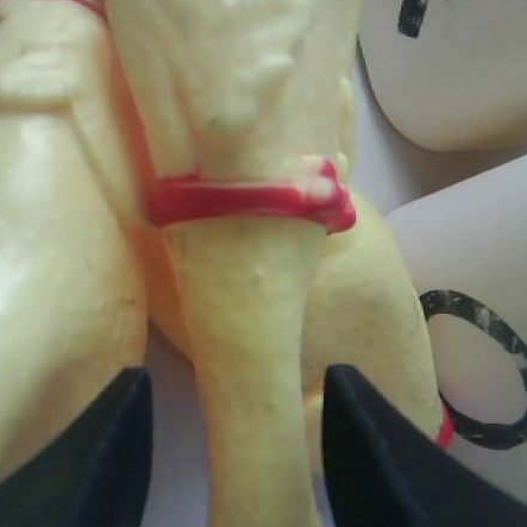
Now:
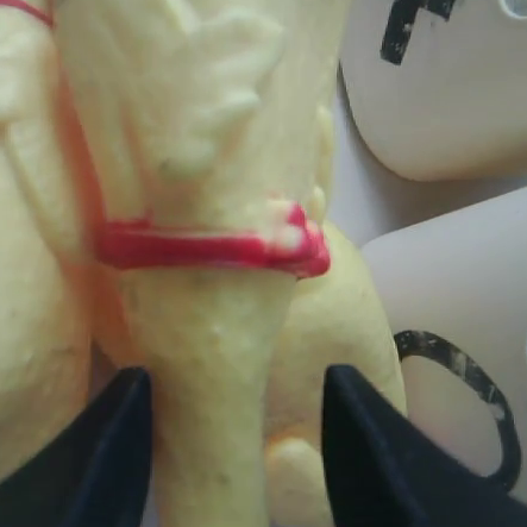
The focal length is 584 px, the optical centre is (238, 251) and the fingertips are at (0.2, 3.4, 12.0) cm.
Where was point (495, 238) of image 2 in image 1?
[513, 198]
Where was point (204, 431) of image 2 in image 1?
[250, 366]
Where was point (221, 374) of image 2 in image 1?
[265, 312]
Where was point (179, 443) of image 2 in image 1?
[229, 379]
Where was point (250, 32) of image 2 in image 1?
[283, 3]
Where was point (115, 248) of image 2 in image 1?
[168, 202]
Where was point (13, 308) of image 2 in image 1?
[87, 259]
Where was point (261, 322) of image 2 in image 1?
[298, 266]
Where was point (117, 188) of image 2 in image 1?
[168, 147]
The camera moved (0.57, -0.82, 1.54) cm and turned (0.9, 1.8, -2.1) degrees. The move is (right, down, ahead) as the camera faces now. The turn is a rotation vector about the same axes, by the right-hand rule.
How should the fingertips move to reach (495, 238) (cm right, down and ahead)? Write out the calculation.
Match in image 1: (513, 198)
Lens distortion: small
With the camera's turn undone = (513, 198) rotated by (-0.9, -1.8, 2.1) degrees = (492, 218)
Shift in y = 218 - 238 = -20 px
Pixels from centre = 218 - 251 = -33 px
Depth = (focal length * move down - pixels from centre * move ahead) / shift = (584 * (-0.82) - (-33) * 1.54) / (-20) = (-478.88 - (-50.82)) / (-20) = -428.06 / (-20) = 21.4 cm
Right of the camera = (x - centre x) * depth / focal length = (495 - 238) * 21.4 / 584 = 9.4 cm
Down from the camera = (y - centre y) * depth / focal length = (238 - 251) * 21.4 / 584 = -0.5 cm
From the fingertips = (right, down, depth) - fingertips = (9.4, -0.5, 21.4) - (0.2, 3.4, 12.0) = (9.2, -3.9, 9.4) cm
Would the fingertips close on that exact spot? no
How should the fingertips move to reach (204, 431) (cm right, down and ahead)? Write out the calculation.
Match in image 1: (250, 366)
Lens distortion: small
With the camera's turn undone = (250, 366) rotated by (-0.9, -1.8, 2.1) degrees = (227, 376)
Shift in y = 376 - 431 = -55 px
Pixels from centre = 376 - 251 = 125 px
Depth = (focal length * move down - pixels from centre * move ahead) / shift = (584 * (-0.82) - 125 * 1.54) / (-55) = (-478.88 - 192.5) / (-55) = -671.38 / (-55) = 12.2 cm
Right of the camera = (x - centre x) * depth / focal length = (204 - 238) * 12.2 / 584 = -0.7 cm
Down from the camera = (y - centre y) * depth / focal length = (431 - 251) * 12.2 / 584 = 3.8 cm
From the fingertips = (right, down, depth) - fingertips = (-0.7, 3.8, 12.2) - (0.2, 3.4, 12.0) = (-0.9, 0.4, 0.2) cm
Would the fingertips close on that exact spot? yes
